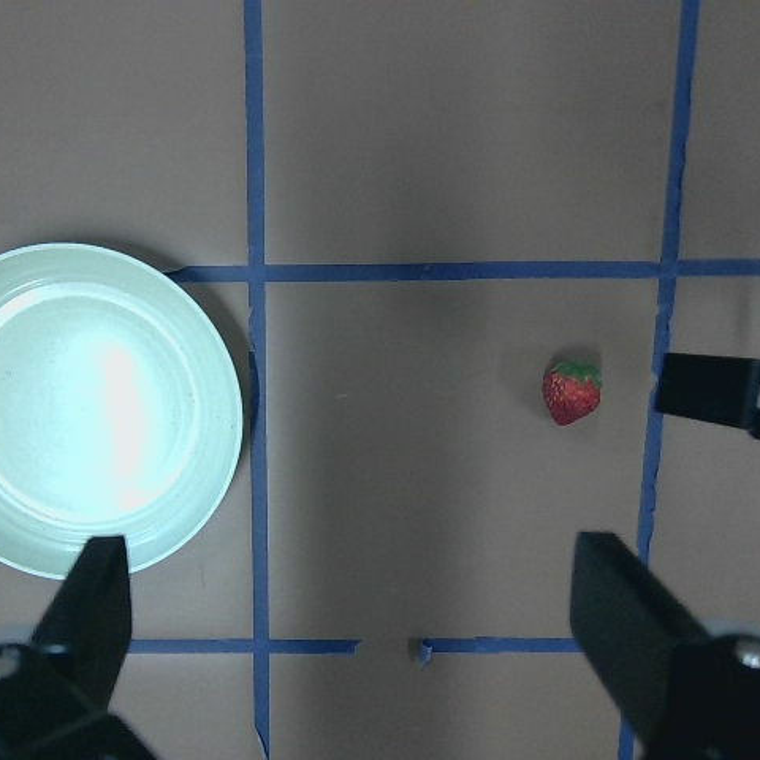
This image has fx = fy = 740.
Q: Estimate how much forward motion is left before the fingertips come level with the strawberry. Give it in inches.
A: roughly 10.1 inches
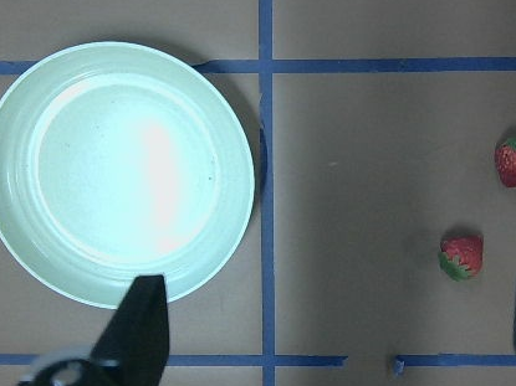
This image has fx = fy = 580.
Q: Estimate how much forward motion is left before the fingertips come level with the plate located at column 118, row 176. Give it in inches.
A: roughly 10.6 inches
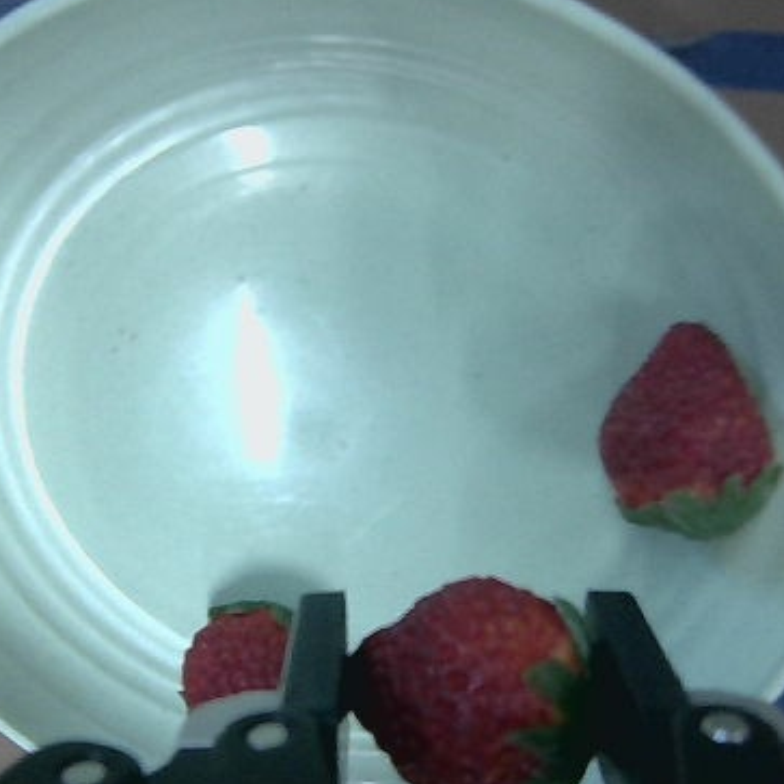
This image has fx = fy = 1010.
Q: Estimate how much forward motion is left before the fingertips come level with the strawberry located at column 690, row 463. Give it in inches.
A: roughly 0.9 inches
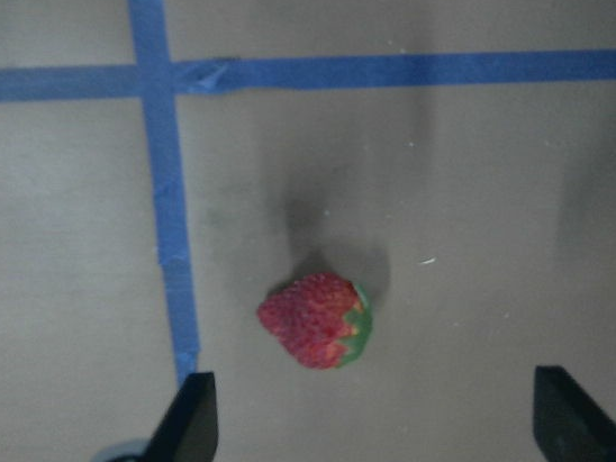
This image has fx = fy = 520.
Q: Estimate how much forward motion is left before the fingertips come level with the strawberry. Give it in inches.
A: roughly 0.3 inches
